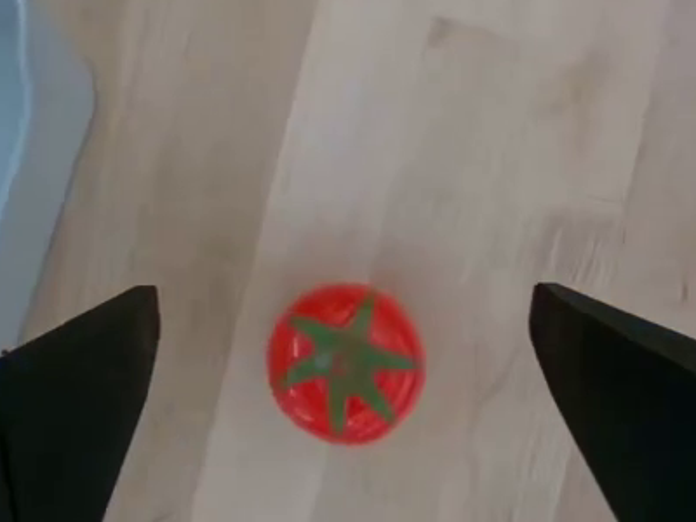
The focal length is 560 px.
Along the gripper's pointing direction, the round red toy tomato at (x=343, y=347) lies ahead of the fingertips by two inches.
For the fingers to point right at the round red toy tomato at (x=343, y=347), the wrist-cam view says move down.
